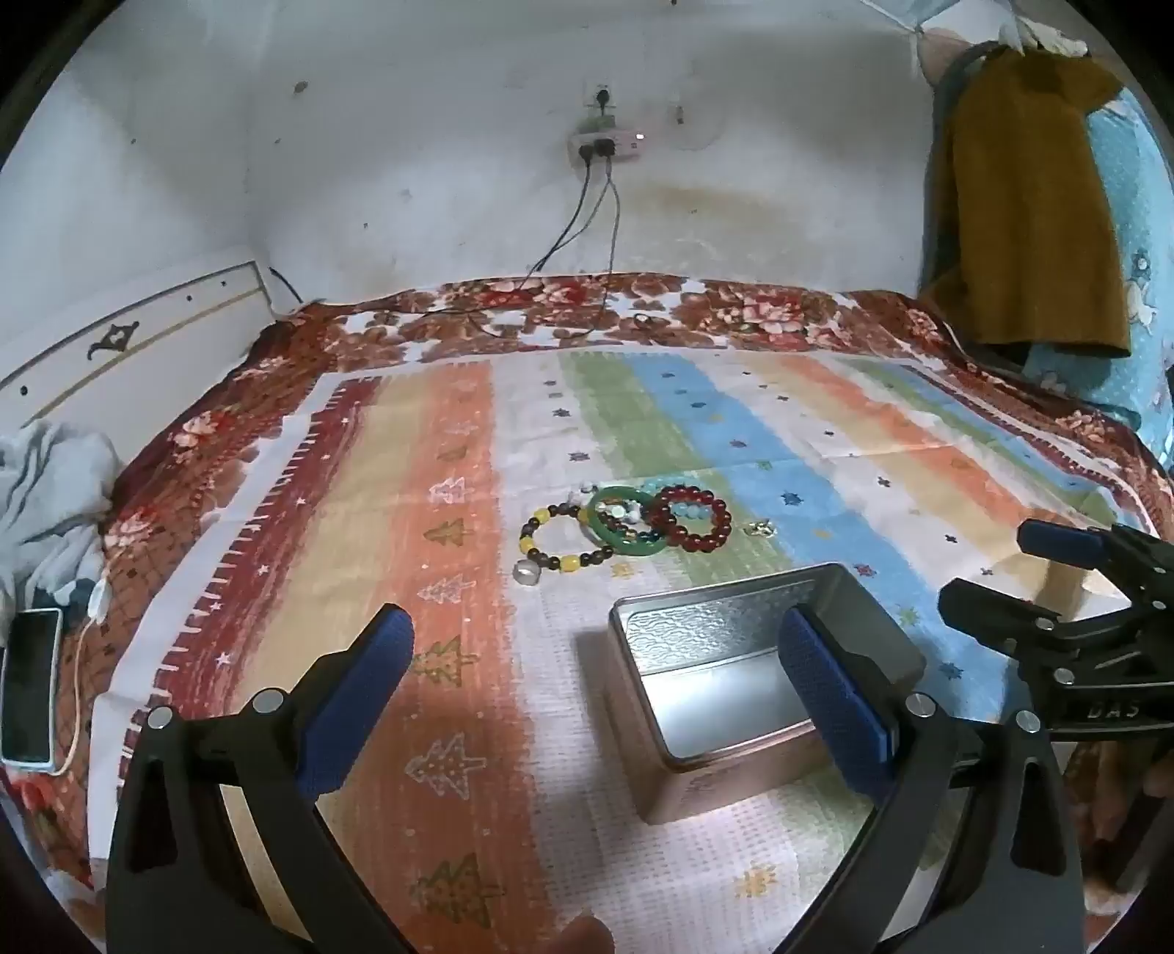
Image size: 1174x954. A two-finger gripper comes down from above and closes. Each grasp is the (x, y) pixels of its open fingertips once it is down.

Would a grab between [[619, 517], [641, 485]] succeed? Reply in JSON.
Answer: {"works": true}

